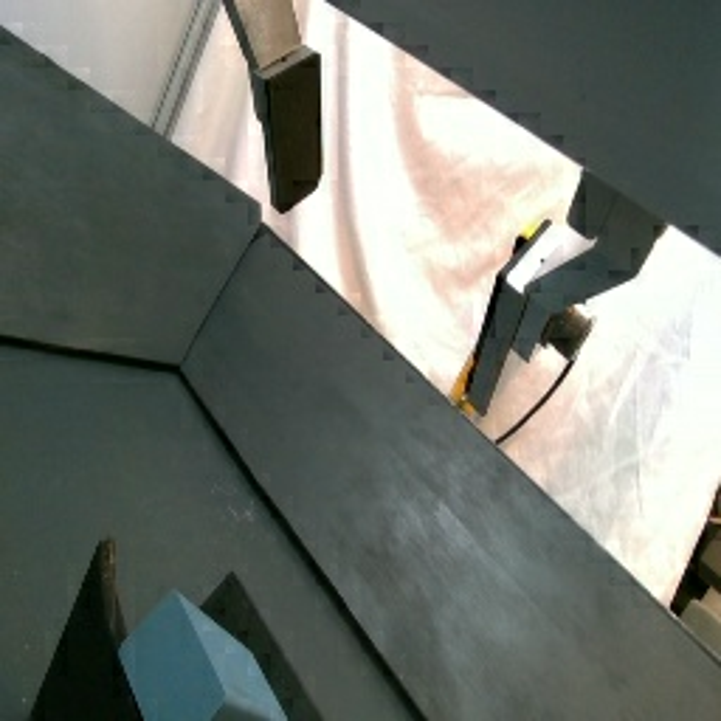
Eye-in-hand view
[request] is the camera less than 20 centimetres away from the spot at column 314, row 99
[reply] Yes.
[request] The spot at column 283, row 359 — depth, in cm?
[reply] About 51.4 centimetres.
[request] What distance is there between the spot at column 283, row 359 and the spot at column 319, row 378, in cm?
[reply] About 4.9 centimetres.
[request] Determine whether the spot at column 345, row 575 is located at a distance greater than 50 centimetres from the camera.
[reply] No.
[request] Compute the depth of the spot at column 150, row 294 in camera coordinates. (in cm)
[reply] About 48.0 centimetres.
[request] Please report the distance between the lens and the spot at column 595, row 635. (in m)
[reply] About 0.365 metres.
